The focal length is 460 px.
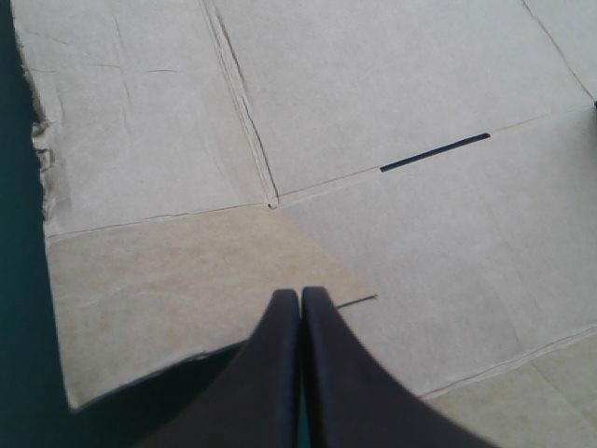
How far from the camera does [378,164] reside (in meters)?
0.226

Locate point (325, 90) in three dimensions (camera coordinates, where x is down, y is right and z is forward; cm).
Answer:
(-5.8, 1.6, 24.1)

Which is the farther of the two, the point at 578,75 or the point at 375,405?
the point at 578,75

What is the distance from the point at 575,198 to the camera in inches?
8.61

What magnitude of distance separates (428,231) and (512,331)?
5.5cm

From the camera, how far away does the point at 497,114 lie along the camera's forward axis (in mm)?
234

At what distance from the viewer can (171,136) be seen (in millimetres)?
229

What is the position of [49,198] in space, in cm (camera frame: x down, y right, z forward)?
(-0.1, -10.8, 20.6)

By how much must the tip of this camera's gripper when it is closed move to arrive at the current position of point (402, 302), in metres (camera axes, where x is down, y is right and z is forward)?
(0.014, 0.046, 0.084)

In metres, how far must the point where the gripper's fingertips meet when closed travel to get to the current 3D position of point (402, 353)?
0.095

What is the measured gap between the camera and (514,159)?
22.6 cm

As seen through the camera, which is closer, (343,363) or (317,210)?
(343,363)

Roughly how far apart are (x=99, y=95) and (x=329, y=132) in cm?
11.5

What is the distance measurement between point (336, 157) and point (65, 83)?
13.6 cm

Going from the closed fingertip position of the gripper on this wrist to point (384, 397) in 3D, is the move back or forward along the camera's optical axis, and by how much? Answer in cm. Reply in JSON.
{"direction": "back", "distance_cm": 5.0}

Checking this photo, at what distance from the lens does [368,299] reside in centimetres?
20.5

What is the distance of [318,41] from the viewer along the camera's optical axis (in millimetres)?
251

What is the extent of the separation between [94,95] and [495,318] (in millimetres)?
213

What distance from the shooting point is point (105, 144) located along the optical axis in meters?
0.222

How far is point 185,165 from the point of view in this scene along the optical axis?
22.4 centimetres

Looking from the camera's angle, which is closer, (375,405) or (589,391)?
(375,405)

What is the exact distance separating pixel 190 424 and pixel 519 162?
20.9 centimetres

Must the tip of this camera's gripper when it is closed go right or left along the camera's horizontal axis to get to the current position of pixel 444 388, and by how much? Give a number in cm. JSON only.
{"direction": "right", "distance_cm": 6.0}

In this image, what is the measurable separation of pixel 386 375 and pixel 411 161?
0.163m

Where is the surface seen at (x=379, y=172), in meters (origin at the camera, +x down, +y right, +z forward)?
(-0.014, 0.041, 0.225)
